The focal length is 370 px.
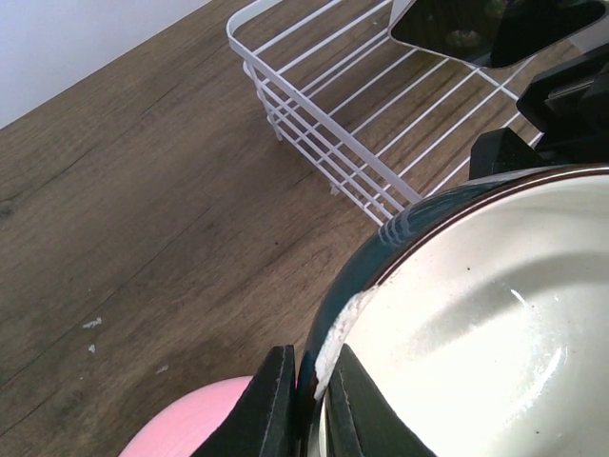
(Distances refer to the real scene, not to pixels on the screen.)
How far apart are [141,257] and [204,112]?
16.2 centimetres

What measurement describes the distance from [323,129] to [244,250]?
147 mm

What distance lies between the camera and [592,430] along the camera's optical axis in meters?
0.123

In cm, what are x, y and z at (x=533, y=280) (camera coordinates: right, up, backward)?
(7.1, -1.5, -11.6)

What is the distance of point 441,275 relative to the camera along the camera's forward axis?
4.33 inches

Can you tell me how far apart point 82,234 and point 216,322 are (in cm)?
14.9

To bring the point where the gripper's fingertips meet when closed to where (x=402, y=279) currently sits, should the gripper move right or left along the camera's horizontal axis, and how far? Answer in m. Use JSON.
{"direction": "right", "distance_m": 0.026}

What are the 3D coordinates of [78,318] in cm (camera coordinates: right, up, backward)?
(-18.8, -7.1, -30.1)

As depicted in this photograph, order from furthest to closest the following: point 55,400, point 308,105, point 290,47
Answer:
1. point 290,47
2. point 55,400
3. point 308,105

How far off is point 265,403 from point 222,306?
0.252 metres

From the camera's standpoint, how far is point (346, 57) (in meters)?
0.409

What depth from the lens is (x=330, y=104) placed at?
385 mm

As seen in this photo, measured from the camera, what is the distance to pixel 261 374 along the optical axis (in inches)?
2.94

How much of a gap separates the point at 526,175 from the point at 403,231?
0.031 m

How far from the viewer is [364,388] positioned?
68 mm

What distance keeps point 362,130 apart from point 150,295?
248 mm

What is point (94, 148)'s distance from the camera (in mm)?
366

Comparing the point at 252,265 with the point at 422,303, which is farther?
the point at 252,265

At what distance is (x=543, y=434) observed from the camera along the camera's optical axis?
123mm

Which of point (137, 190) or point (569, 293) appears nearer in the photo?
point (569, 293)

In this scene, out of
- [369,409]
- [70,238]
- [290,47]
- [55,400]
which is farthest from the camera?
[290,47]

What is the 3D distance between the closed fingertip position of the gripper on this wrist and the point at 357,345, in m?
0.016

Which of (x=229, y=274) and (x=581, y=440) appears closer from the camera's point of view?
(x=581, y=440)

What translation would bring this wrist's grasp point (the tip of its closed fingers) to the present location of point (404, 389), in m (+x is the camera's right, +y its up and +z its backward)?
(0.029, -0.014, -0.019)

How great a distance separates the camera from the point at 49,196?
34.5cm

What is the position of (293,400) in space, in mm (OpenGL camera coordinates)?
(-3, -35, -78)

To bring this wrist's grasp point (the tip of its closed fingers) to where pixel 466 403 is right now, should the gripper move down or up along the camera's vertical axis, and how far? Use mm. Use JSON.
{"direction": "down", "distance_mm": 21}
